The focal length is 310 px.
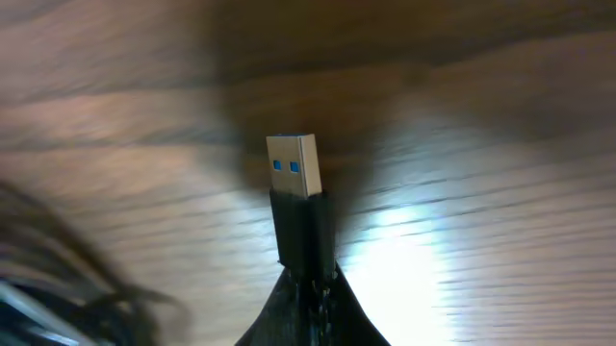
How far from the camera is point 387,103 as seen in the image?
7.0 centimetres

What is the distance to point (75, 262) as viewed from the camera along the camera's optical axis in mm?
118

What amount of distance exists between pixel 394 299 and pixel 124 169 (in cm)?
9.4

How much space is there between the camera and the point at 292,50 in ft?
0.22

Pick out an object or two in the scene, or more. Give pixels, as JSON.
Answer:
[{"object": "black cable", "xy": [300, 231]}]

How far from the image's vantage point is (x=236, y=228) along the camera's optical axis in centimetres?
9.7

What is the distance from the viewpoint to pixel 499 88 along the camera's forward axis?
6.5 centimetres

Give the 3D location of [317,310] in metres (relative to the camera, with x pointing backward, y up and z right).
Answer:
(-0.066, -0.030, 0.003)

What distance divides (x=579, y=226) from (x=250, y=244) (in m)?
0.09

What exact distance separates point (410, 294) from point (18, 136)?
12.9 cm

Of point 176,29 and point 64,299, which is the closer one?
point 176,29

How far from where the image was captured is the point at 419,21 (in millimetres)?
61

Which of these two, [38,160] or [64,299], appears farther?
[64,299]

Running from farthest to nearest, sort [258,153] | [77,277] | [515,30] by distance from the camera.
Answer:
[77,277]
[258,153]
[515,30]

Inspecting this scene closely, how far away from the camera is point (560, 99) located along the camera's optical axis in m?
0.07

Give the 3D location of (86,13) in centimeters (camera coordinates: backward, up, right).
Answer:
(-7.0, 3.6, -4.9)

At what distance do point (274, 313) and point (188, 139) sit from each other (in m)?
0.05

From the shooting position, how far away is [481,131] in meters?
0.07
